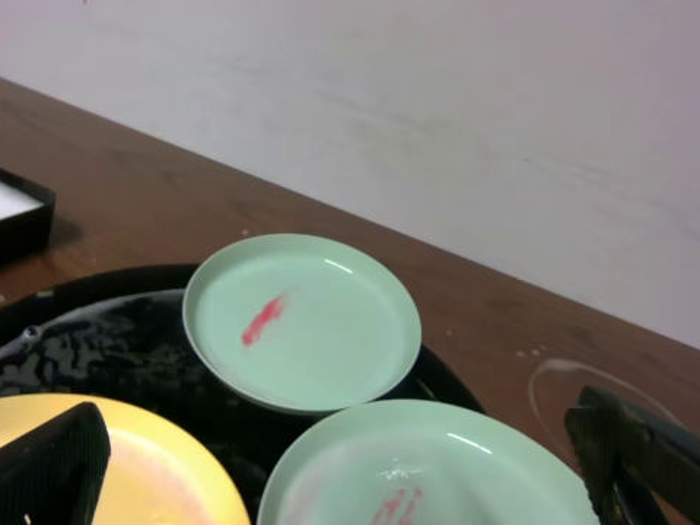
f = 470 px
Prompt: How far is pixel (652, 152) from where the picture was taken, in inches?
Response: 20in.

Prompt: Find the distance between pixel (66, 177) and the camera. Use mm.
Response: 526mm.

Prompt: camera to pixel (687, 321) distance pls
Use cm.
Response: 57cm.

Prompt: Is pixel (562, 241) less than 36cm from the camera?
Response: No.

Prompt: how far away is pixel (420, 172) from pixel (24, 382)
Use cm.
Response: 47cm.

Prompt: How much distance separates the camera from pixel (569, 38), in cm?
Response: 50cm.

